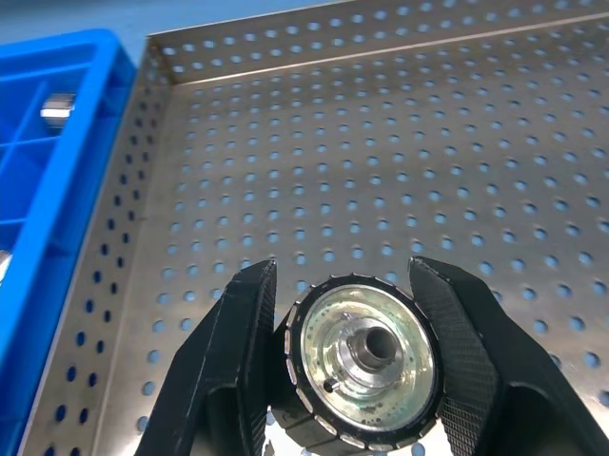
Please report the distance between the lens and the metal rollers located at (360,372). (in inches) About 3.0 in
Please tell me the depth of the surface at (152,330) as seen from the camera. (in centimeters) About 21.8 cm
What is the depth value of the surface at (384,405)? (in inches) About 2.9 in
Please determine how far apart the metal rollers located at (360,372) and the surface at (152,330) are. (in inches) About 6.9 in
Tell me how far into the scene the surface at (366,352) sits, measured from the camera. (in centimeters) About 7.5 cm
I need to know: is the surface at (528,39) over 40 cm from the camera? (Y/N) N
